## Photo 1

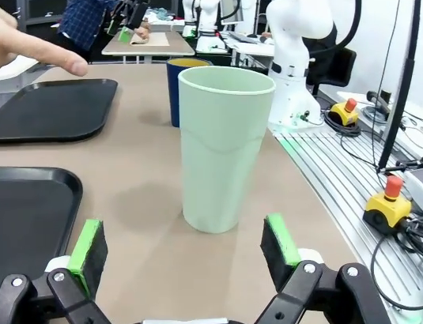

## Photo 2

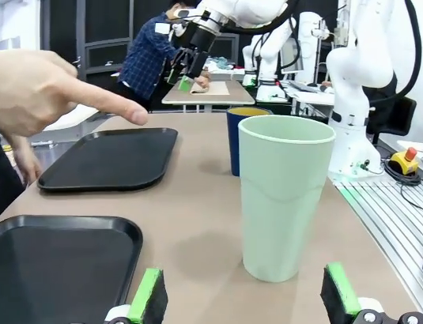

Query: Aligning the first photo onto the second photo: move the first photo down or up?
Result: down
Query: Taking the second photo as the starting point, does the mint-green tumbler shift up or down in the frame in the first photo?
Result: up
